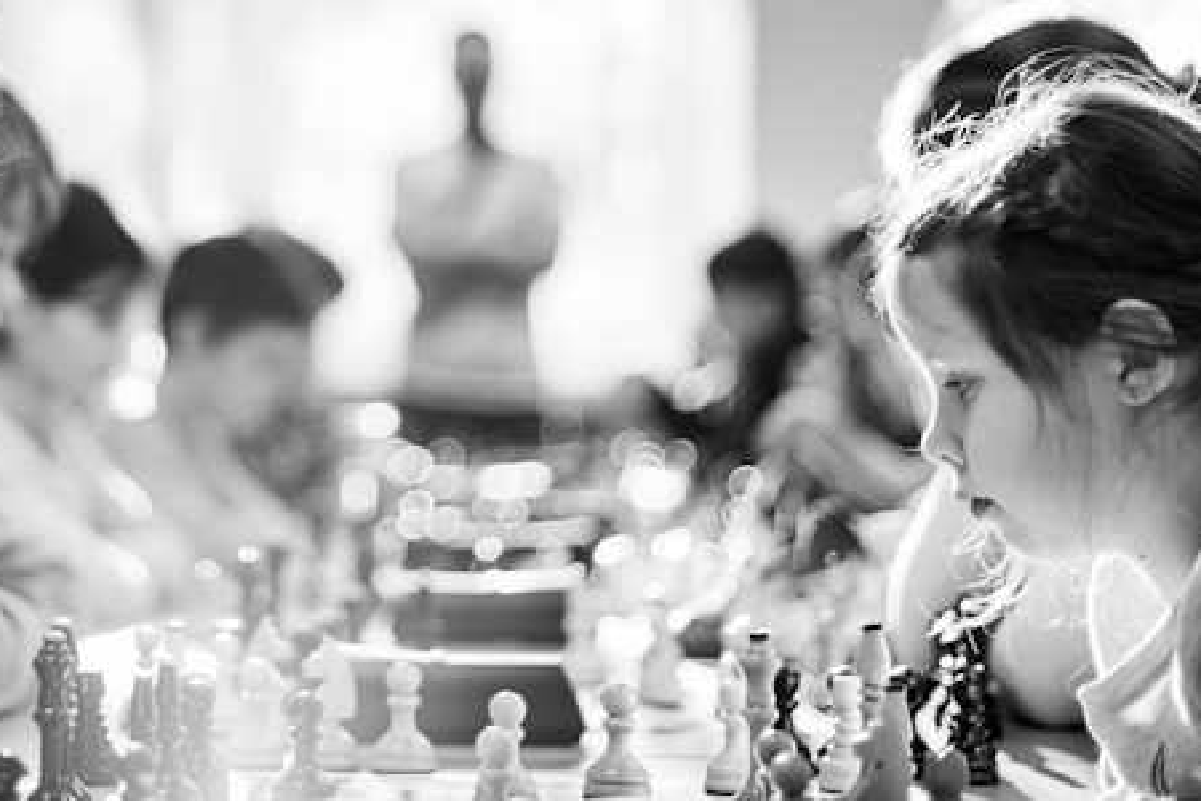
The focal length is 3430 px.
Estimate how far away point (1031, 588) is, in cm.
211.0
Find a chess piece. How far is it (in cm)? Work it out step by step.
Pixel: (967, 690)
Opposite edges: (956, 607), (980, 783)
Apparent size = √((980 - 956)² + (783 - 607)²) = 178 px
Real size ≈ 9.7 cm
Distance from the camera = focal length × real size / apparent size = 3430 × 9.7 / 178 = 186.9 cm
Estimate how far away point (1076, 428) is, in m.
1.67
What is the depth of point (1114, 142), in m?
1.66
